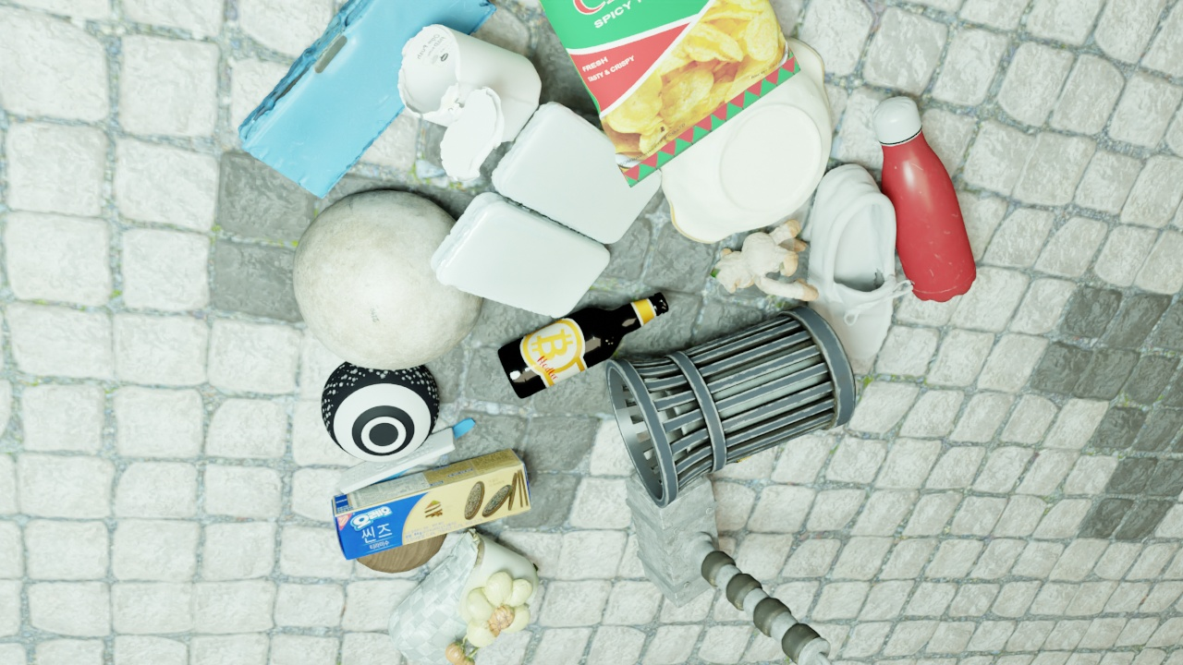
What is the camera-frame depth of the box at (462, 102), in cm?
68.6
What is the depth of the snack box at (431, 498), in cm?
92.0
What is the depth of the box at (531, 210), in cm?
78.3
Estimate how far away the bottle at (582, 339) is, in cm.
88.5
